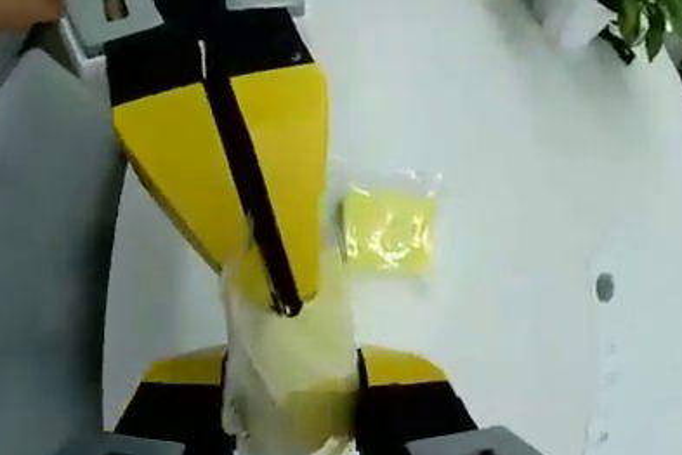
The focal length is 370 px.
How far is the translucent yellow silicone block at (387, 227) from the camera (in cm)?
34.3
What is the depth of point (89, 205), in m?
0.350
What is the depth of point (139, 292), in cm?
33.5
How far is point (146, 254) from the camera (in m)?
0.350
